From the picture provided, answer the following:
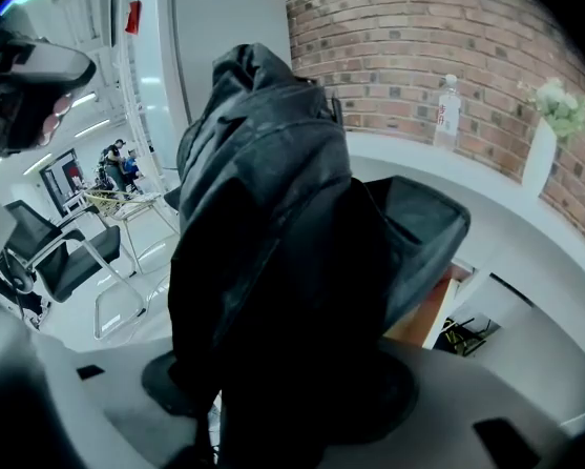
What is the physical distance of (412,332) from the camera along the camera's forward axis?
7.26 inches

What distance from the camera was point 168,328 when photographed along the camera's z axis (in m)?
0.595

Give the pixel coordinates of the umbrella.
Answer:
[259, 236]

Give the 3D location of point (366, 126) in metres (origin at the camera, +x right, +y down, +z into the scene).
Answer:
(0.295, -0.427, 0.543)

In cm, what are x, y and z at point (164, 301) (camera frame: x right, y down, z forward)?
(-75.6, 39.0, 72.1)

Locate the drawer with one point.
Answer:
(436,311)

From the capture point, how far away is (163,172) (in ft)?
2.051

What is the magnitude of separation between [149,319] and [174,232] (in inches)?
35.26

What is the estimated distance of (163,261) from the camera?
3.227 ft

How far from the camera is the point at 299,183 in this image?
68mm

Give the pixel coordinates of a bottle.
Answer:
(447, 109)

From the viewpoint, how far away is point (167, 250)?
108.0 centimetres

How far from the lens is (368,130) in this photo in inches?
21.54

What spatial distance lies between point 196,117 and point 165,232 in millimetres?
1385

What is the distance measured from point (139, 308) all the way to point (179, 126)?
0.917 meters

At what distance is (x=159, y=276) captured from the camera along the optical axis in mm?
869
